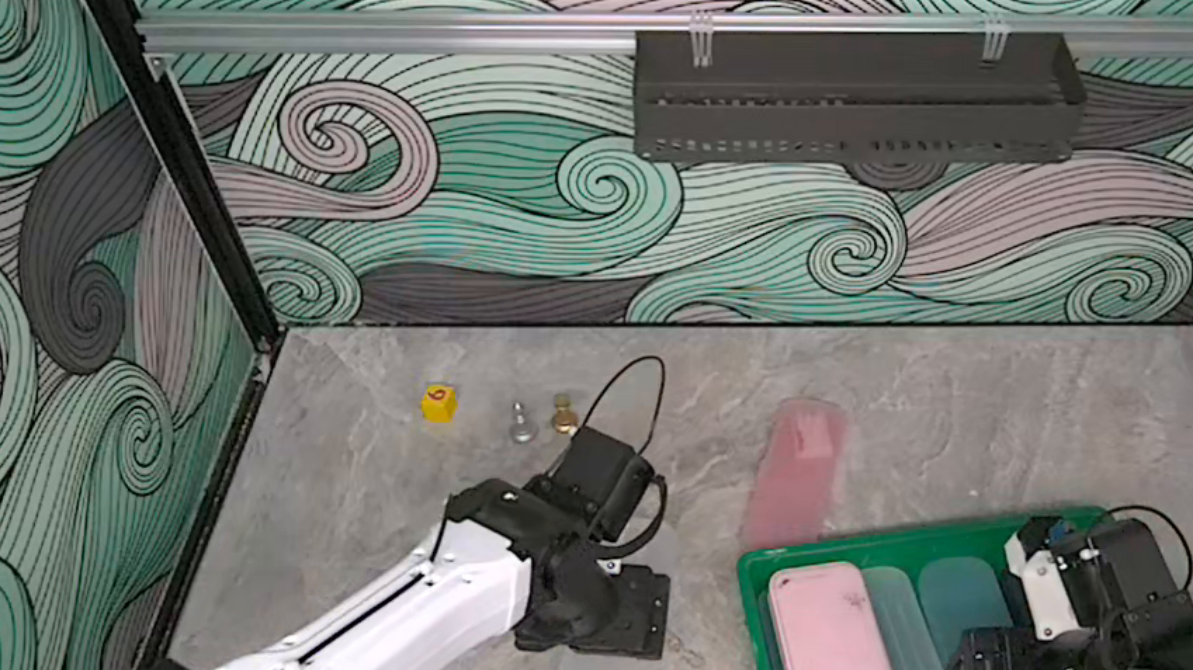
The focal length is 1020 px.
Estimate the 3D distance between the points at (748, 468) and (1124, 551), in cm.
50.7
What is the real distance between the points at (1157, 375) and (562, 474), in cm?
80.3
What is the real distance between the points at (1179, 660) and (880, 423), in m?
0.589
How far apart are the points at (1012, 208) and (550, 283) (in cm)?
54.6
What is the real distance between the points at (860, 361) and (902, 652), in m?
0.388
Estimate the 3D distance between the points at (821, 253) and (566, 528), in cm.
67.5
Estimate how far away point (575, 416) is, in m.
1.148
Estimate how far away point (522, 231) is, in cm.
118.3
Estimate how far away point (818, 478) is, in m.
1.094
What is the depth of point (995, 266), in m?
1.222
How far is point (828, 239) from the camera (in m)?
1.193
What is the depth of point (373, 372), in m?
1.200
